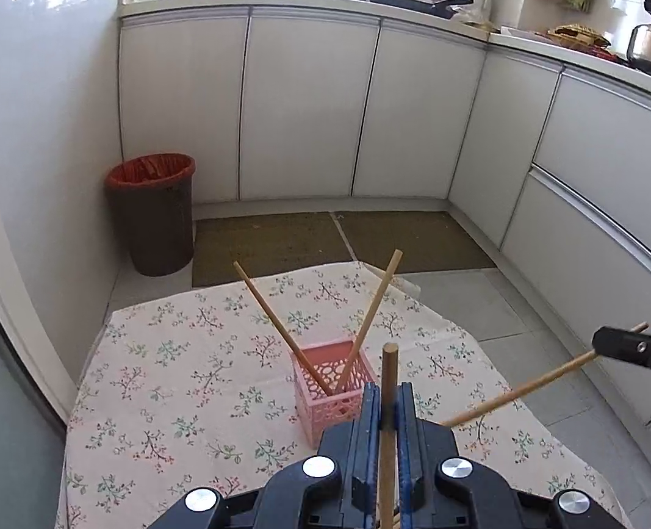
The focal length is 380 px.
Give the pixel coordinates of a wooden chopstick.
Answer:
[388,442]

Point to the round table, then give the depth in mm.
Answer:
(166, 356), 491 mm

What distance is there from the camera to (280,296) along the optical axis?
0.595 metres

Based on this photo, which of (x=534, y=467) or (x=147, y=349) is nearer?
(x=534, y=467)

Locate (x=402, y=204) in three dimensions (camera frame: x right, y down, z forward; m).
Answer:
(0.298, -0.241, 1.453)

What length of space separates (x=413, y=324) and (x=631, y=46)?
42.22 inches

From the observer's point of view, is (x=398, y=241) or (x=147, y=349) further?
(x=398, y=241)

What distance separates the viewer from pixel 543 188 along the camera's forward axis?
3.039 feet

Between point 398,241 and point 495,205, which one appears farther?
point 398,241

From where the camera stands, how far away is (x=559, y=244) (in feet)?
2.903

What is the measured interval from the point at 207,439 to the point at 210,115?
981 millimetres

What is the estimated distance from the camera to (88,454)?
0.350m

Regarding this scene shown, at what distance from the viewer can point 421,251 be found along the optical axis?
49.53 inches

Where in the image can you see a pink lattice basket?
(335, 385)

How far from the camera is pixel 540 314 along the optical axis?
100.9 cm

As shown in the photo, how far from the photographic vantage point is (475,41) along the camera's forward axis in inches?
42.13

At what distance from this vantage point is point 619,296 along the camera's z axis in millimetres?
686

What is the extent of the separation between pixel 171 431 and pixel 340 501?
0.408 metres

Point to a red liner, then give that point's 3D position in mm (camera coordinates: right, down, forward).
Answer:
(152,171), at (-541, -292, 1056)

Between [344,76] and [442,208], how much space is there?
2.299 feet

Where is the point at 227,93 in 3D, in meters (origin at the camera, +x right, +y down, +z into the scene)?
(-0.316, -0.525, 1.051)
